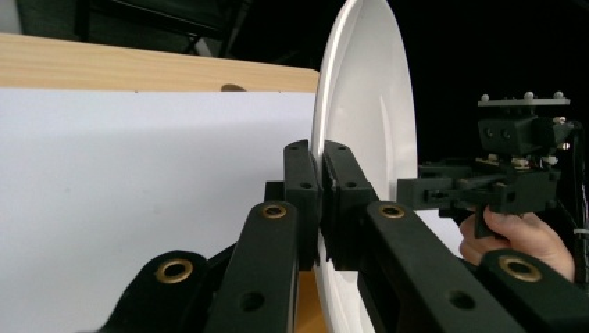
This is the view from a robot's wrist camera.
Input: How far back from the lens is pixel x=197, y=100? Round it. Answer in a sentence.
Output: The camera is separated from pixel x=197, y=100 by 36 cm.
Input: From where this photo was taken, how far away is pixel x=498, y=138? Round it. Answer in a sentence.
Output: Measured from the camera, pixel x=498, y=138 is 26 cm away.
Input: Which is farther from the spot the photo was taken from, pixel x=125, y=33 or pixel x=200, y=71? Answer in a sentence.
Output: Between pixel x=200, y=71 and pixel x=125, y=33, the one that lies farther from the camera is pixel x=125, y=33.
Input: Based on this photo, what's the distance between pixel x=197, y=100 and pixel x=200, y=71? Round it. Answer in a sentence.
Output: Pixel x=197, y=100 and pixel x=200, y=71 are 10 cm apart.
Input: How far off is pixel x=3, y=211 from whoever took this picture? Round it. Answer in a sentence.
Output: In camera coordinates, pixel x=3, y=211 has a depth of 20 cm.
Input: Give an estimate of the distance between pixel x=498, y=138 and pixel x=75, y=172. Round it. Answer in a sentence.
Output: The segment joining pixel x=498, y=138 and pixel x=75, y=172 has a length of 35 cm.
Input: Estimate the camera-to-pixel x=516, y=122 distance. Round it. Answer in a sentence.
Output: From the lens, pixel x=516, y=122 is about 24 cm away.
